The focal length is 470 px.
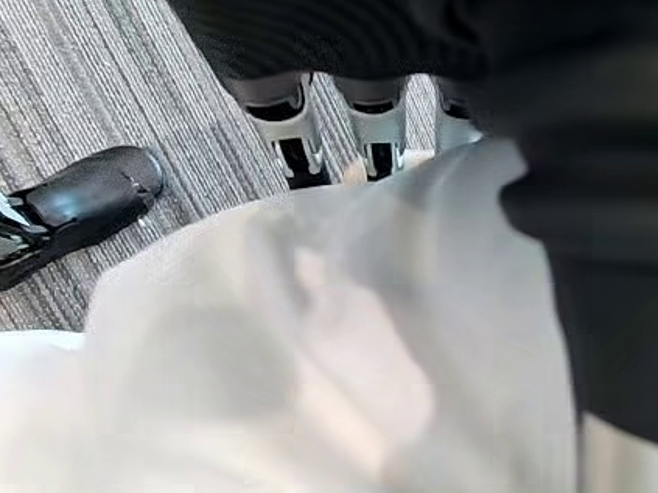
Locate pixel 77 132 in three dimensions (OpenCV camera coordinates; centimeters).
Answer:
(-25.6, -11.6, 54.9)

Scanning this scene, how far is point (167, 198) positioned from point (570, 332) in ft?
1.763

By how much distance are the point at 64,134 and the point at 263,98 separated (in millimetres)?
511

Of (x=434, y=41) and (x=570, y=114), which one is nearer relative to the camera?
(x=570, y=114)

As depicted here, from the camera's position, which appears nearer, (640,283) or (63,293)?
(640,283)

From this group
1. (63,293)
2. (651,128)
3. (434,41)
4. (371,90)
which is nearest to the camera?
(651,128)

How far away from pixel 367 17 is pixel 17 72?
0.585 m

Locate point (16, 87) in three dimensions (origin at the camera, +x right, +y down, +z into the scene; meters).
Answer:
(-0.310, -0.158, 0.546)

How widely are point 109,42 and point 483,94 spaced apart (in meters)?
0.583

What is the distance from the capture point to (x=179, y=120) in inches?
21.95

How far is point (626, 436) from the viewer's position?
0.186 feet

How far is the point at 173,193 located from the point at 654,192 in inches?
21.54

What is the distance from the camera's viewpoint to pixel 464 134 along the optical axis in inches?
4.73

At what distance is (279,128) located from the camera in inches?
4.78

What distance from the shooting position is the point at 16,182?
0.544 metres

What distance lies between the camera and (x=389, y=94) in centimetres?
11.4

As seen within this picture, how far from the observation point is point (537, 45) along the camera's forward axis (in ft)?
0.175

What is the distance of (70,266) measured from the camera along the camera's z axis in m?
0.549

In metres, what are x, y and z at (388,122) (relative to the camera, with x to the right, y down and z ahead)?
(0.016, -0.033, 0.126)

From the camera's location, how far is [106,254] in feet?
1.807

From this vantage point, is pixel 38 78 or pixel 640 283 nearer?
pixel 640 283

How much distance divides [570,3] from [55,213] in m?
0.563

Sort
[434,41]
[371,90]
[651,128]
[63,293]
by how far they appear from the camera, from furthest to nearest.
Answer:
[63,293], [371,90], [434,41], [651,128]
